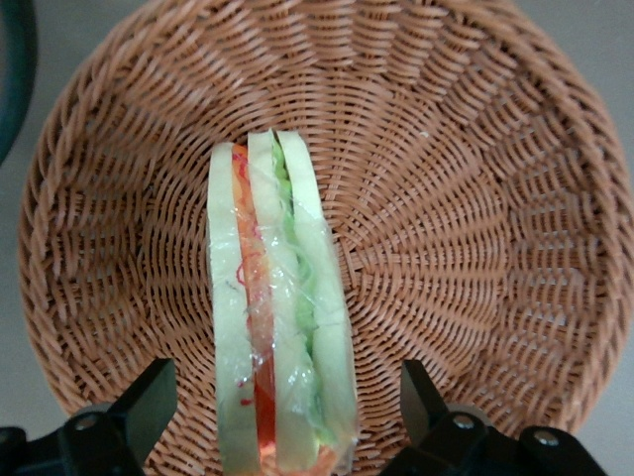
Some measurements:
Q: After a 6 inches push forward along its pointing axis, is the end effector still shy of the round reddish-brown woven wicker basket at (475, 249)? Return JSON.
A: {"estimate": false}
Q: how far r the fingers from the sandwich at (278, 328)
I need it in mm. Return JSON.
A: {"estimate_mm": 37}
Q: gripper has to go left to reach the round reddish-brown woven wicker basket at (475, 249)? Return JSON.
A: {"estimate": false}
